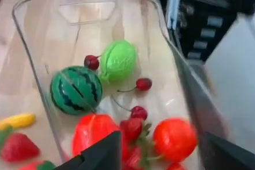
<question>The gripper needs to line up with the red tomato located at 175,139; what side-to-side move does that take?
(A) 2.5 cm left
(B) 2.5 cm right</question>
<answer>(B) 2.5 cm right</answer>
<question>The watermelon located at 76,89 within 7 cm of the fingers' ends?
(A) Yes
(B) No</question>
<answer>(B) No</answer>
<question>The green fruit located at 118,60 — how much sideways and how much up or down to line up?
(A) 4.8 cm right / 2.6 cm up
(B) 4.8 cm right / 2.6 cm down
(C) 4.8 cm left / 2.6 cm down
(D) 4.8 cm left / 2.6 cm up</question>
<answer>(D) 4.8 cm left / 2.6 cm up</answer>
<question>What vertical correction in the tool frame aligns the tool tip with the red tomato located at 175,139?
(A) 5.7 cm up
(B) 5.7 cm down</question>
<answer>(B) 5.7 cm down</answer>
